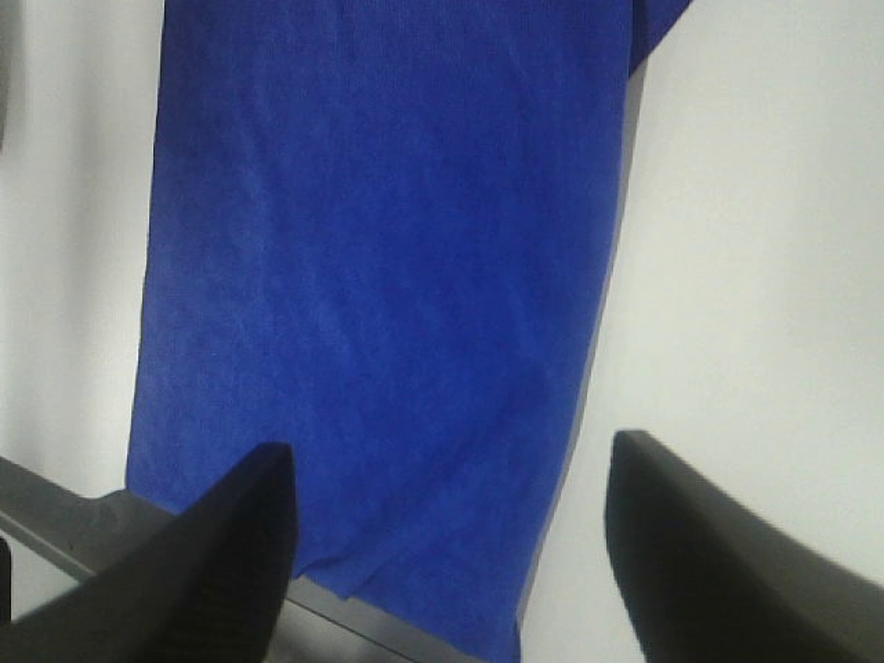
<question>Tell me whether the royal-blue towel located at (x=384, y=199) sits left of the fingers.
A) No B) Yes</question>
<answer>B) Yes</answer>
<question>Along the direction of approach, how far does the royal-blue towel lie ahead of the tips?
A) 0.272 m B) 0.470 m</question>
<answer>A) 0.272 m</answer>
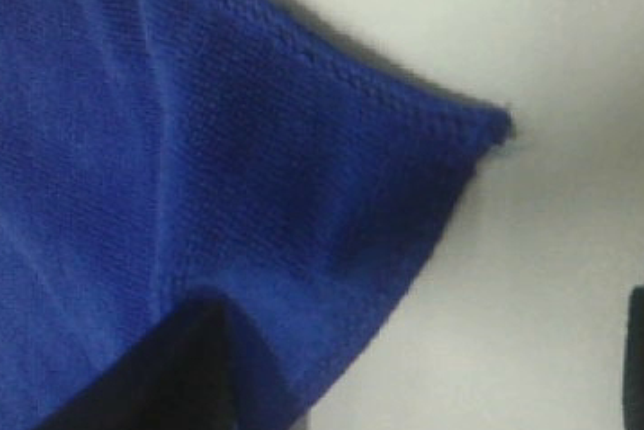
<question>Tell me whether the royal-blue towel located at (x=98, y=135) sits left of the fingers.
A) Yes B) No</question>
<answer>A) Yes</answer>
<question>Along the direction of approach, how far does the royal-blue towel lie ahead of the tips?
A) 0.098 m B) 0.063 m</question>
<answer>B) 0.063 m</answer>
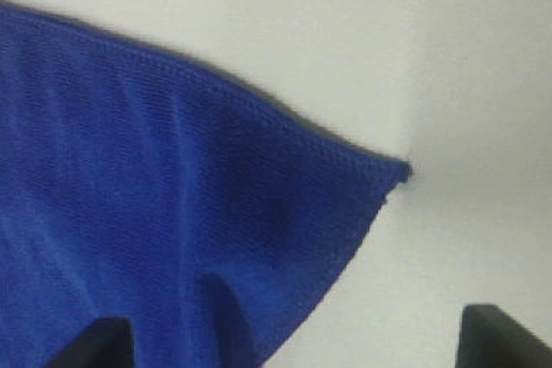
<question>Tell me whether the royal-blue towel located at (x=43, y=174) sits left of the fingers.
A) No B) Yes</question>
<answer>B) Yes</answer>
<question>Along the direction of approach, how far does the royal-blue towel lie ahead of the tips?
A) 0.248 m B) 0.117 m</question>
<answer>B) 0.117 m</answer>
